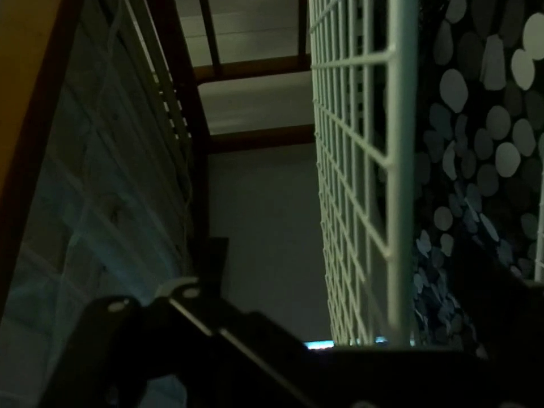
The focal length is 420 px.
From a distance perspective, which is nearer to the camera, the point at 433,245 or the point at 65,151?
the point at 65,151

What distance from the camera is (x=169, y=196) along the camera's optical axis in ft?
4.011

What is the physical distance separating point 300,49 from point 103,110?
1153 mm

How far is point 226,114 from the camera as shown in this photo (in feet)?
6.592

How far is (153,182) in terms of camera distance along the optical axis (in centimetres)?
105.9

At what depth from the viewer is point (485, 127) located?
78.0cm

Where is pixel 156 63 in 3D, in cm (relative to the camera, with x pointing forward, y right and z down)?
(129.1, -36.3, -43.9)

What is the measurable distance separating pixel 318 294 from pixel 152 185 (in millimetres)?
664

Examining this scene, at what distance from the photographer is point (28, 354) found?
460 millimetres

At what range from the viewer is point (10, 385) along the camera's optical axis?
1.396ft

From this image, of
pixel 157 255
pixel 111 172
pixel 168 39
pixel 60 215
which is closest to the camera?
pixel 60 215

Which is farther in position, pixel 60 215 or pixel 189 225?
pixel 189 225

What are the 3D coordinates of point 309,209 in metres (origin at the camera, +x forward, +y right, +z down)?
(1.642, 0.145, 0.021)

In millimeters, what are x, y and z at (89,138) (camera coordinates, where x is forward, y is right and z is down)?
(700, -311, -112)

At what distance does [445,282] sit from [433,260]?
0.069 meters

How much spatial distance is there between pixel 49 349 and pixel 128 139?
516mm

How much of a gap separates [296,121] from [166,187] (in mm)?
983

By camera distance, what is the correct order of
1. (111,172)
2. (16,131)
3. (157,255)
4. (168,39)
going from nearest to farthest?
1. (16,131)
2. (111,172)
3. (157,255)
4. (168,39)

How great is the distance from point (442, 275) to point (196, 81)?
1.101m

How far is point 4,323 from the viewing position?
428 millimetres

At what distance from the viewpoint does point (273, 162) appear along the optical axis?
1831 mm

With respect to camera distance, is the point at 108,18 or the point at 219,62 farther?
the point at 219,62

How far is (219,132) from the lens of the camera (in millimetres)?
1918
